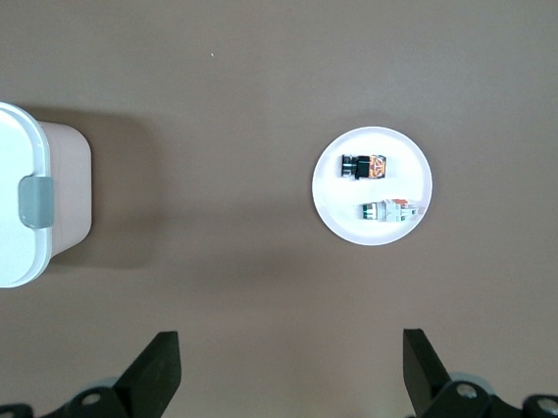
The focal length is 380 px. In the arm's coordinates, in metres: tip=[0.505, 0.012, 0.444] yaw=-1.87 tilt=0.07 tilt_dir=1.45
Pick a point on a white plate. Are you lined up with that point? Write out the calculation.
White plate: at (338, 196)
Spot straight below the gripper: (325, 200)
Gap right in the picture ≈ 0.022 m
Gap up in the picture ≈ 0.005 m
Picture right, in the arm's axes = (cos(yaw), sin(yaw)) = (cos(-1.87), sin(-1.87)) = (-0.295, -0.956)
Picture up, in the arm's axes = (-sin(yaw), cos(yaw)) = (0.956, -0.295)
Move = gap right × picture right + gap up × picture up = 0.022 × (-0.295, -0.956) + 0.005 × (0.956, -0.295) = (-0.002, -0.023) m
Goal = tip + move = (0.505, 0.012) + (-0.002, -0.023) = (0.503, -0.011) m
Distance to move = √((-0.002)² + (-0.023)²) = 0.023 m
Lined up (within 0.02 m)? 0.023 ≥ 0.02, so no
